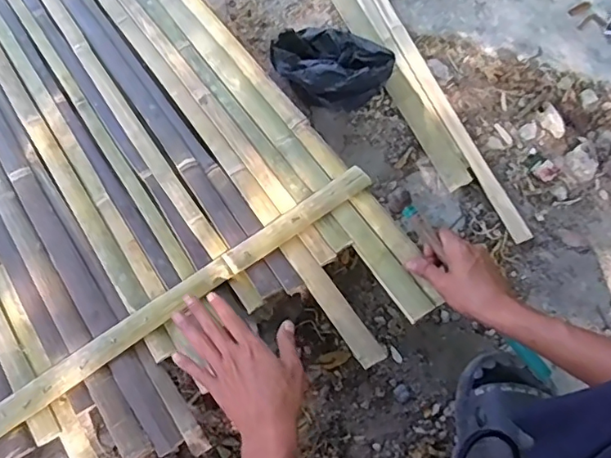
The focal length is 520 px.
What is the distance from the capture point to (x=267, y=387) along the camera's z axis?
1.734 feet

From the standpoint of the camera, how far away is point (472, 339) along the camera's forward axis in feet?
2.601

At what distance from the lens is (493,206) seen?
0.850m

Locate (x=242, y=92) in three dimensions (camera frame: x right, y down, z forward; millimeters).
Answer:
(-105, -218, 829)

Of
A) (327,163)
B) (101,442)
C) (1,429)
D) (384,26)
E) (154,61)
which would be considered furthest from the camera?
(384,26)

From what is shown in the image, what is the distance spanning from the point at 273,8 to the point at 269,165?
1.341 feet

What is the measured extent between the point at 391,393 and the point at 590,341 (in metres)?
0.283

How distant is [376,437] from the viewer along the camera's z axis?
2.447 feet

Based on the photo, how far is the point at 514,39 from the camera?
37.98 inches

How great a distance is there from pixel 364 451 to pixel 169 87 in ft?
2.056

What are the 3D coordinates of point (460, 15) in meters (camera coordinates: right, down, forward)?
(0.269, -0.383, 0.978)

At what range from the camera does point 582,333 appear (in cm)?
56.6

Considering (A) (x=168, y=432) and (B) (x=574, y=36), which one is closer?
(A) (x=168, y=432)

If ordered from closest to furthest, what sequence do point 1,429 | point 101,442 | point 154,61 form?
point 1,429 < point 101,442 < point 154,61

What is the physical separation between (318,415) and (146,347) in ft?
0.837

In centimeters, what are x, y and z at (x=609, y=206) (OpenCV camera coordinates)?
(46.2, -3.5, 87.7)

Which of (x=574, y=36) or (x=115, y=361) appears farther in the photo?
(x=574, y=36)

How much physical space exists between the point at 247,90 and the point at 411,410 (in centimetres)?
53.8

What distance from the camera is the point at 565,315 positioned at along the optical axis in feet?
2.651

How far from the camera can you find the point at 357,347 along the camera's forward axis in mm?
662

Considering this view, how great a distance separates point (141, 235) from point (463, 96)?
0.589m

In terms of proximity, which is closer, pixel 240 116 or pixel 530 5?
pixel 240 116

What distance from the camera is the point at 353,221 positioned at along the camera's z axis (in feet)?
2.410
